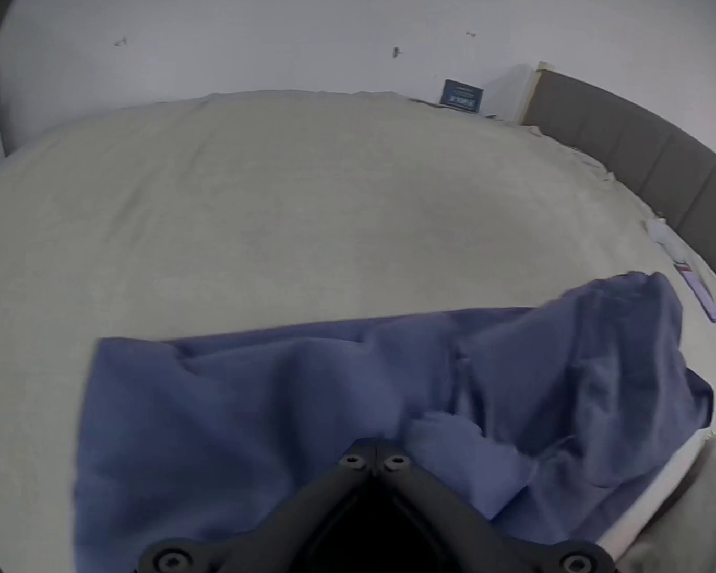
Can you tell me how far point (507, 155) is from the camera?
1.718 ft

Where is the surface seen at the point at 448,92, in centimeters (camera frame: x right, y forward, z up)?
(34.2, 99.1, 78.6)

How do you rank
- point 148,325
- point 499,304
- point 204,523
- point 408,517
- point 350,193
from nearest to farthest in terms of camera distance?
point 408,517, point 204,523, point 148,325, point 499,304, point 350,193

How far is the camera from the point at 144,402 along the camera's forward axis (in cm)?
10.6

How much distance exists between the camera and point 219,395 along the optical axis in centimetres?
12.1

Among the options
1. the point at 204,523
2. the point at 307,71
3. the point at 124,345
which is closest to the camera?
the point at 204,523

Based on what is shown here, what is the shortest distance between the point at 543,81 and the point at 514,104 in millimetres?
195

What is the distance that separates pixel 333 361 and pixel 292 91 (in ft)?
3.051

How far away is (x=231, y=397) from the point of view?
0.122 metres

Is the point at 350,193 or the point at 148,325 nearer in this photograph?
the point at 148,325

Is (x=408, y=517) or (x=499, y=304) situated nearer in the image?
(x=408, y=517)

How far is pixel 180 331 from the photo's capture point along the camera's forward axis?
0.503 ft

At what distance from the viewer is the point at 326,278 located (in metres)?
0.201

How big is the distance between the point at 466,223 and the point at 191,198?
271mm

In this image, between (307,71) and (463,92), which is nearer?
(307,71)

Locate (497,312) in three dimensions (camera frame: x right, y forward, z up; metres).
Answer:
(0.092, 0.180, -0.016)

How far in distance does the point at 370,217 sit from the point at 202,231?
144 mm

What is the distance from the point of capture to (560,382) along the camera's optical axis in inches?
5.56

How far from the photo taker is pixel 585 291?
0.176 meters

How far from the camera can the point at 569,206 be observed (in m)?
0.404

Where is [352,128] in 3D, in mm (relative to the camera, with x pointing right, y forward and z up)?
(-12, 461, 270)

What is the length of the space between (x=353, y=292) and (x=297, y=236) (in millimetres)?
70

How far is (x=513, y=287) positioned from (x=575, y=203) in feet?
1.161
